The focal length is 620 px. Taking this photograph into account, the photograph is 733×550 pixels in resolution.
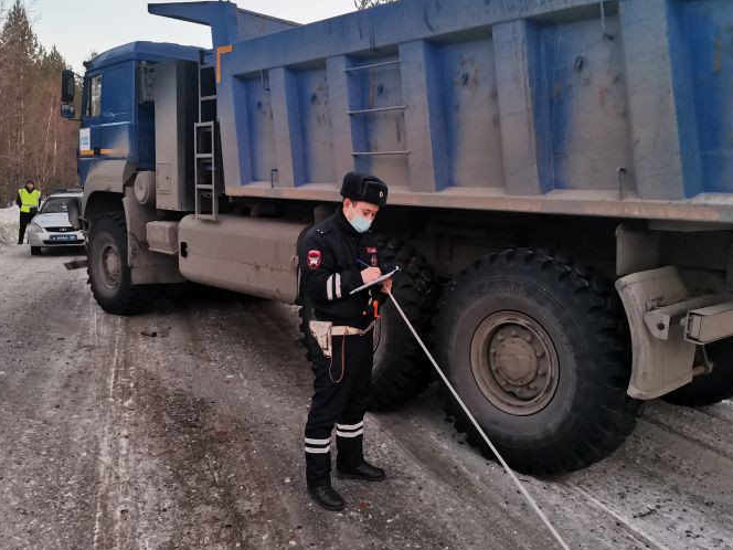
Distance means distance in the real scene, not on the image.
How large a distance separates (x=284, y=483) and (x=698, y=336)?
2.28 m

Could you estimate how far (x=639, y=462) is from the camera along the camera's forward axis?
3796 mm

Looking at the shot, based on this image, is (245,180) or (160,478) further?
(245,180)

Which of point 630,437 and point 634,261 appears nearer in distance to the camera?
point 634,261

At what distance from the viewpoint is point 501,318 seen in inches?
142

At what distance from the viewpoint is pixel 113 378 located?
527cm

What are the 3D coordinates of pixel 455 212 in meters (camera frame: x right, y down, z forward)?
(0.60, -0.43, 4.20)

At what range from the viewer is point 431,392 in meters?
5.02

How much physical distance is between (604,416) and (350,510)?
139 centimetres

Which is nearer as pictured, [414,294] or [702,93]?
[702,93]

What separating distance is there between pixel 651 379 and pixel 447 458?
1334 millimetres

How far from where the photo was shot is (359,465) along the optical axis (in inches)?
141

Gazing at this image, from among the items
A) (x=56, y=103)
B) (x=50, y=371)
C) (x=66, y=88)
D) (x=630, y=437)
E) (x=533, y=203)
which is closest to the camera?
(x=533, y=203)

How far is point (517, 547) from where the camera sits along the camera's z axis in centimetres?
291

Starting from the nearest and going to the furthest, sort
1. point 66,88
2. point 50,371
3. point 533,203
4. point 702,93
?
point 702,93 → point 533,203 → point 50,371 → point 66,88

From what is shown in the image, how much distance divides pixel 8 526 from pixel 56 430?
1210mm

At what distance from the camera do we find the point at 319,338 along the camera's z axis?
10.7 ft

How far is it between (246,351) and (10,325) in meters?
3.03

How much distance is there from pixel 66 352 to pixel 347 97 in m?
3.81

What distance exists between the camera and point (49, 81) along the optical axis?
151 ft

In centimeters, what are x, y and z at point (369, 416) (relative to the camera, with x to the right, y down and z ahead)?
(2, 102, 450)

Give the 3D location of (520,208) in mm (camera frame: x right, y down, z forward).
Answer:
(853, -371, 3429)

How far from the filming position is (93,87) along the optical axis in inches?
310
